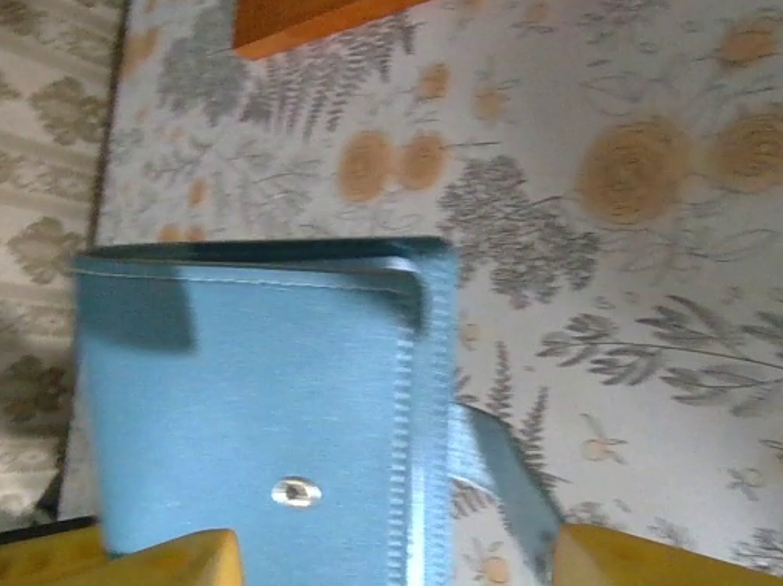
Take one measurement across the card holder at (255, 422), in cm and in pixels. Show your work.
Actual span ≈ 8.1 cm
Opposite edges: (96, 465), (457, 456)
Span in the image = √((457 − 96)² + (465 − 456)²) = 361 px
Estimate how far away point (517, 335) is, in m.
0.25
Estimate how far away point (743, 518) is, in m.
0.19
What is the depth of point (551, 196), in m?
0.25
